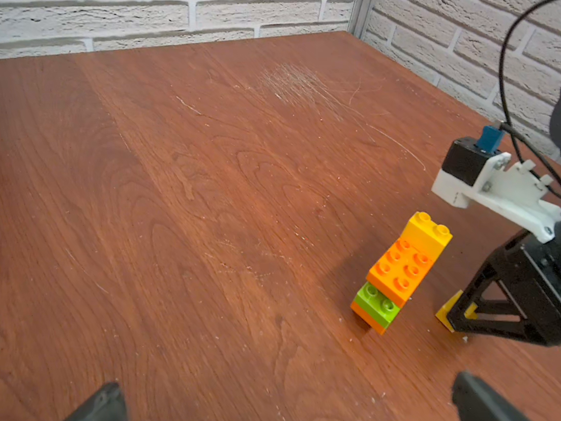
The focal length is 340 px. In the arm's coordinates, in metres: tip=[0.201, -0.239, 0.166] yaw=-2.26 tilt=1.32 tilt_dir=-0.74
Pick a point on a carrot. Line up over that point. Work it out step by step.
Carrot: at (400, 270)
Going straight down, the gripper lands: below the image
Error right in the image ≈ 0.098 m
Error up in the image ≈ 0.117 m
Image right, in the arm's axes = (cos(yaw), sin(yaw)) = (cos(-2.26), sin(-2.26)) = (-0.636, -0.772)
Image up, in the arm's axes = (-sin(yaw), cos(yaw)) = (0.772, -0.636)
Move = error right × image right + error up × image up = 0.098 × (-0.636, -0.772) + 0.117 × (0.772, -0.636) = (0.028, -0.150) m
New position = tip + move = (0.201, -0.239) + (0.028, -0.150) = (0.229, -0.389) m
Distance to move = √(0.028² + (-0.150)²) = 0.153 m
Lined up already (within 0.02 m)? 0.153 ≥ 0.02, so no
